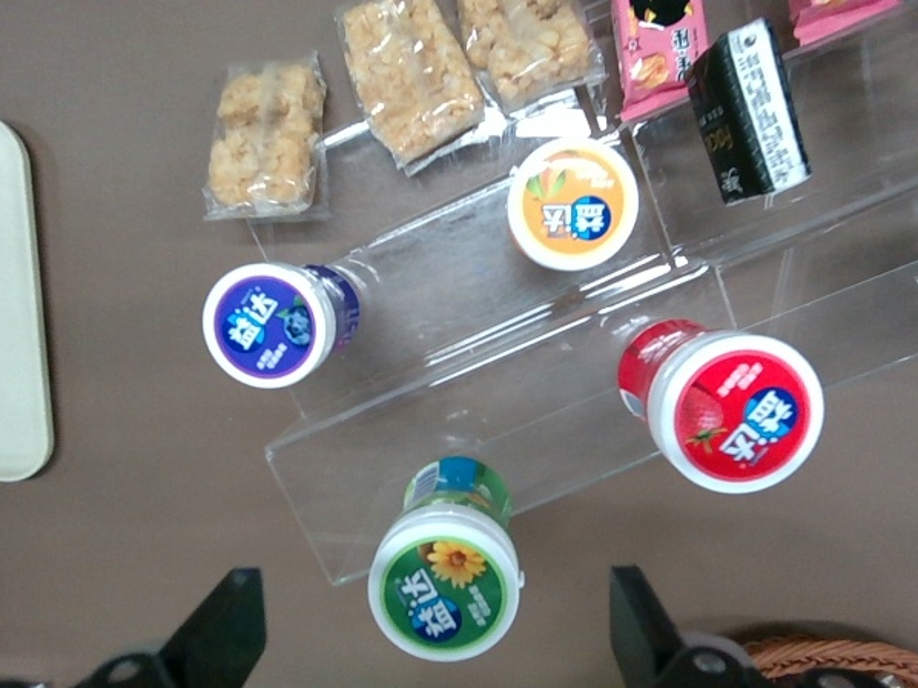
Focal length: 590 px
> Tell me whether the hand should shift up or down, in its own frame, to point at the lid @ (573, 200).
up
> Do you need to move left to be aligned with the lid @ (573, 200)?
no
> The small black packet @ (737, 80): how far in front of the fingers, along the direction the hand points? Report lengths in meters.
0.133 m
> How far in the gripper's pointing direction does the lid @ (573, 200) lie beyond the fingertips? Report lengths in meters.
0.108 m
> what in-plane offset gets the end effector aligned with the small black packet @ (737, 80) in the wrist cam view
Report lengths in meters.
right: 0.125 m, up: 0.168 m
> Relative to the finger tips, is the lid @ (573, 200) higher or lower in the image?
higher
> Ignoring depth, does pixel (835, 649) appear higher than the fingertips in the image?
no
